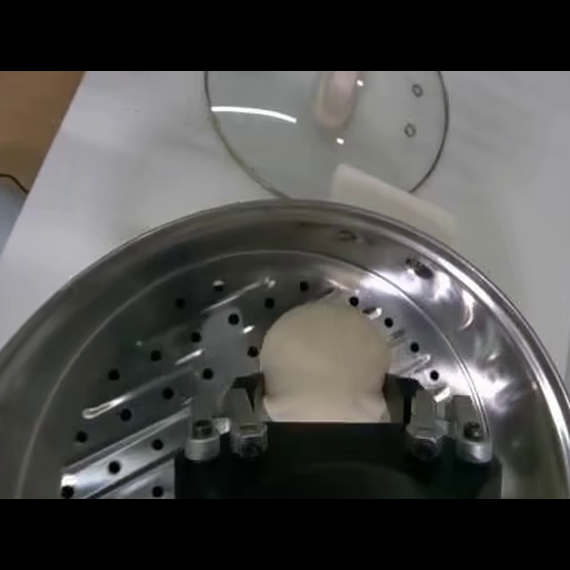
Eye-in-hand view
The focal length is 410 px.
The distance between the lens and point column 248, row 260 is 26.5 cm.
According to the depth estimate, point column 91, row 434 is 25.4 cm from the camera.
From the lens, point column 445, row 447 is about 14.8 cm away.
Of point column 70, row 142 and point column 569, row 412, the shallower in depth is point column 569, row 412.
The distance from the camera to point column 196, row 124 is 43.1 cm.
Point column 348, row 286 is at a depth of 26.7 cm.
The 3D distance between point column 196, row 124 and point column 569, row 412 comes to 40.7 cm.
